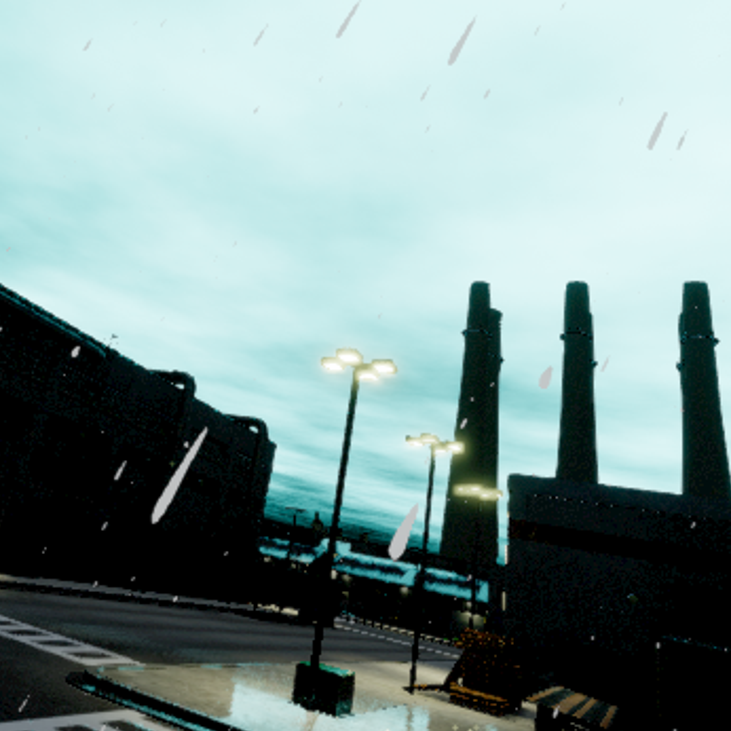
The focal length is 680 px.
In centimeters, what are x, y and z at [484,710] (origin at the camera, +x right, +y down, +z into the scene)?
(406, 1280, 2960)

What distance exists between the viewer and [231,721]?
1628 centimetres

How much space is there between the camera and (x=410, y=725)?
22194 millimetres

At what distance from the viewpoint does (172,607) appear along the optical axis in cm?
4661

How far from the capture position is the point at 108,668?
1839cm

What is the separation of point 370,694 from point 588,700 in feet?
26.5

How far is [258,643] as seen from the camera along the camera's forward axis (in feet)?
123

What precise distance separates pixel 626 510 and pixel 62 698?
1250 inches

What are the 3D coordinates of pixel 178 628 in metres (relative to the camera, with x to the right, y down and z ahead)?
(-9.63, 12.72, 34.96)

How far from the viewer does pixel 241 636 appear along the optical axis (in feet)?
126

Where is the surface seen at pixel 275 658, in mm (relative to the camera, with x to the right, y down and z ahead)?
(-4485, 12852, 32847)

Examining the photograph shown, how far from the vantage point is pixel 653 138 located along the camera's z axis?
3037mm

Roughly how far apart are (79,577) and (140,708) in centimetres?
3279

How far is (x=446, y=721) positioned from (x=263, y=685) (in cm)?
640

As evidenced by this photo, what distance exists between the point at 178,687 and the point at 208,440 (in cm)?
4214

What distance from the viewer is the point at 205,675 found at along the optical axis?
21.6 metres

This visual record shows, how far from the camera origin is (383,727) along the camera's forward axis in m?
20.7
